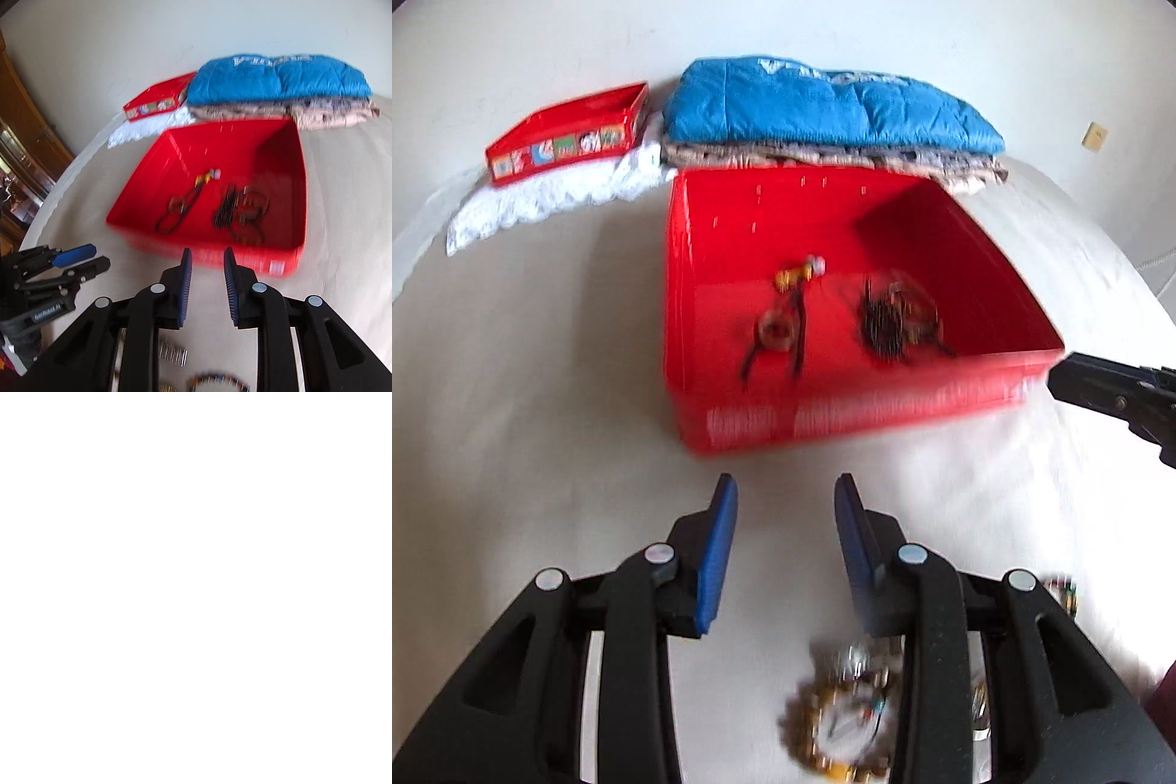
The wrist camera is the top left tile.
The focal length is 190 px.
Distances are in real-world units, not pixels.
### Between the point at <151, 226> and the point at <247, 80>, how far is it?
Estimated: 37.5 cm.

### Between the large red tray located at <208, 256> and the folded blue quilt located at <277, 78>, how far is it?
Estimated: 39.5 cm.

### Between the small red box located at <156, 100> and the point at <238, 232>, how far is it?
Estimated: 48.4 cm.

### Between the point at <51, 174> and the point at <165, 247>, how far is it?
Estimated: 216.6 cm.

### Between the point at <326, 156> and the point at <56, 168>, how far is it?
Estimated: 203.3 cm.

